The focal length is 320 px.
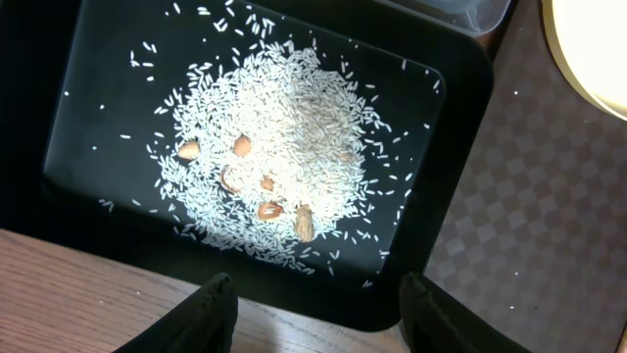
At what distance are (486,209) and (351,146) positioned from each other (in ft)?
0.362

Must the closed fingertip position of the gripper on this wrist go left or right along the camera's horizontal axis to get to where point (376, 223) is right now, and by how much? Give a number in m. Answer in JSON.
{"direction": "right", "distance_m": 0.045}

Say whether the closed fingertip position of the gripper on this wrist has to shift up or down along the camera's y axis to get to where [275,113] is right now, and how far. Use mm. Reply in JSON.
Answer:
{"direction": "up", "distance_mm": 77}

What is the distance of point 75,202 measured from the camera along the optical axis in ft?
0.719

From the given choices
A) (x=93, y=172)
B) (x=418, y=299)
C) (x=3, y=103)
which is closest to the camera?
(x=418, y=299)

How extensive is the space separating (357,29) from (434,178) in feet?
0.363

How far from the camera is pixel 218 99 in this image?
8.38 inches

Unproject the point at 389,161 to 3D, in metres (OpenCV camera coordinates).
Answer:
(0.052, -0.011, 0.224)

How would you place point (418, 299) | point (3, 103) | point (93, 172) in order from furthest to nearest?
1. point (93, 172)
2. point (3, 103)
3. point (418, 299)

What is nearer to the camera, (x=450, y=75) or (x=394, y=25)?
(x=394, y=25)

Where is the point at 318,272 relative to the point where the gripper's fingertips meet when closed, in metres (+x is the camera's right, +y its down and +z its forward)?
(0.003, 0.036, 0.137)

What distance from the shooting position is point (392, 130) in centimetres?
22.1

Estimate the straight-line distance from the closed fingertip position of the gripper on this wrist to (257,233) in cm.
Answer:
13.7

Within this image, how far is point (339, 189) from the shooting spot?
0.733 feet

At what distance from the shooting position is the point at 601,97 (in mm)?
222

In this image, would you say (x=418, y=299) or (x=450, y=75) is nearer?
(x=418, y=299)

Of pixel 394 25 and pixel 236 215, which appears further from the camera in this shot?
pixel 236 215

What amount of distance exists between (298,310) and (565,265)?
207 mm

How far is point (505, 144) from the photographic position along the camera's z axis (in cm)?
22.6

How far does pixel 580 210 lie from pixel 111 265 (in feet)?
1.140

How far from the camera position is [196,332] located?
0.066 metres

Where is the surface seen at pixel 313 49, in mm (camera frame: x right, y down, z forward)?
(-1, -85, 212)

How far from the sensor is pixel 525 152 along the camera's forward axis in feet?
0.747

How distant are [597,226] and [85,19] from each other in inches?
15.32

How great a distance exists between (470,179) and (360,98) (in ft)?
0.325

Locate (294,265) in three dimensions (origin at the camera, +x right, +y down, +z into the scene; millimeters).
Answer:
(-16, 64, 230)

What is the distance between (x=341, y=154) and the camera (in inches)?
8.66
